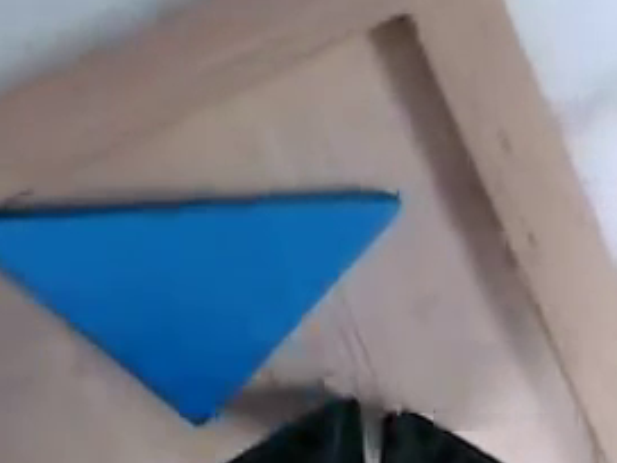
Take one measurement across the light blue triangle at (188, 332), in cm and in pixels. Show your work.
True size ≈ 2.8 cm
Edges: (181, 201), (194, 423)
Size in pixels = √((194 − 181)² + (423 − 201)²) = 222 px
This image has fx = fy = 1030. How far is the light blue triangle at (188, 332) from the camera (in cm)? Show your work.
Distance from the camera = focal length × true size ÷ size in pixels = 1030 × 2.8 ÷ 222 = 13.0 cm
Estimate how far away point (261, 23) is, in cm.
11.9
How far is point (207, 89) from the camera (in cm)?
12.1
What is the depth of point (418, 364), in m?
0.132
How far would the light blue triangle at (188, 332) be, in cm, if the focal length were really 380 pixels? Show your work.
Distance from the camera = focal length × true size ÷ size in pixels = 380 × 2.8 ÷ 222 = 4.8 cm
